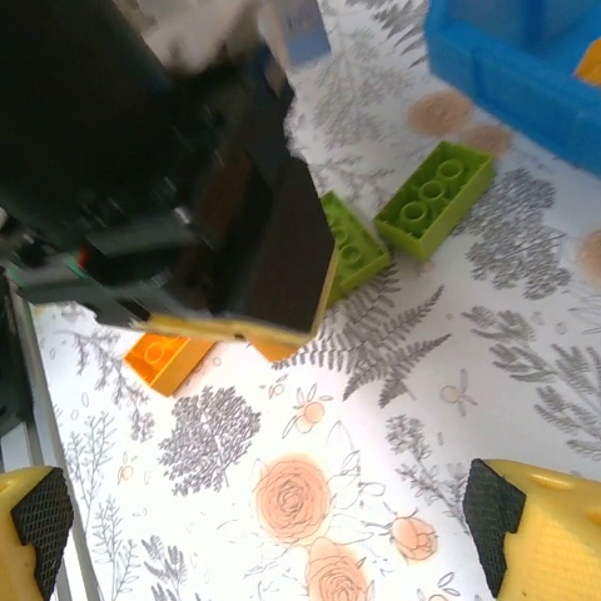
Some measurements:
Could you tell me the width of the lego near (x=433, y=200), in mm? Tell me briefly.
36mm wide.

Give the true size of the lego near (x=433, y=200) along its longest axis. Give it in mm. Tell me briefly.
close to 67mm

